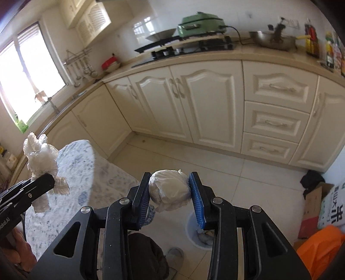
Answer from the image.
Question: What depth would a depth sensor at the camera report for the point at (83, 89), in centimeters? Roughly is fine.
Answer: 138 cm

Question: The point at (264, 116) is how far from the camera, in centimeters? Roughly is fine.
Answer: 59 cm

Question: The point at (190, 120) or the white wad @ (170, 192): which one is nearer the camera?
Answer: the white wad @ (170, 192)

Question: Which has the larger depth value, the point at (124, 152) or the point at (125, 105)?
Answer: the point at (124, 152)

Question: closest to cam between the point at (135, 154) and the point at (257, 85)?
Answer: the point at (257, 85)

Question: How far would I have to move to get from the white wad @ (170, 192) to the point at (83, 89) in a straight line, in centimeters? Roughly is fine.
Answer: 184 cm

